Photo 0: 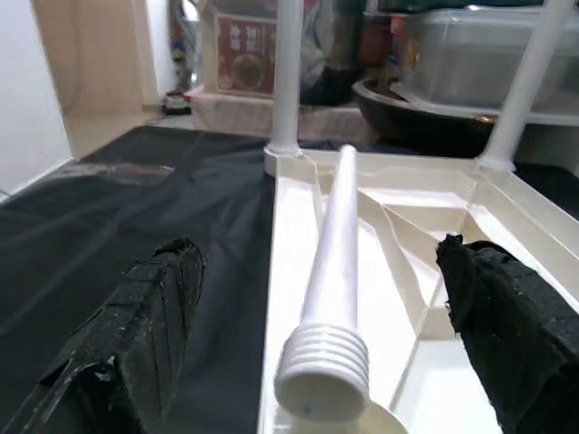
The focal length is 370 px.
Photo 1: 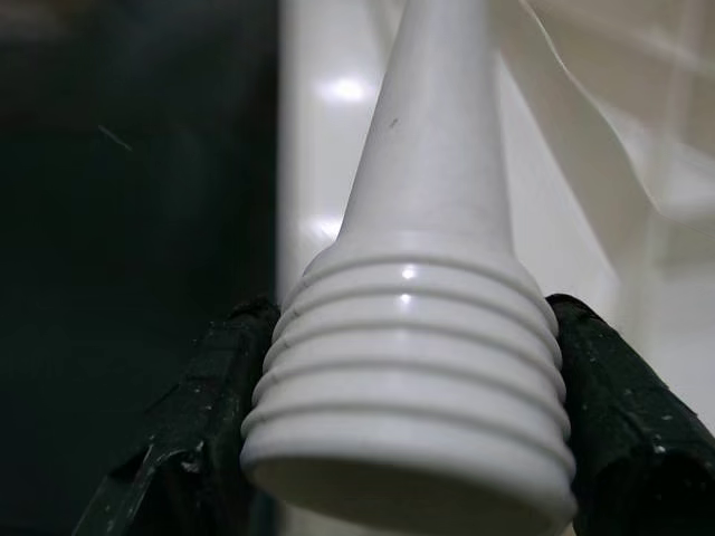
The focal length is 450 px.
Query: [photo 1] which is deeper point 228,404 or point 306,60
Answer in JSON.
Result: {"result": "point 306,60"}
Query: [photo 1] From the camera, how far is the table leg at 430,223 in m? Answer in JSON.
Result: {"result_m": 0.076}
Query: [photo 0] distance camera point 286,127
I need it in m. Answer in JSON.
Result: {"result_m": 0.544}
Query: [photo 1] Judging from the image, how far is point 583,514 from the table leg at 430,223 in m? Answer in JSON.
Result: {"result_m": 0.048}
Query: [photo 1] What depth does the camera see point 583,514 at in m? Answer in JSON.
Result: {"result_m": 0.065}
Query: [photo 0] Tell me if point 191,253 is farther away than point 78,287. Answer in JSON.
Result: {"result": false}
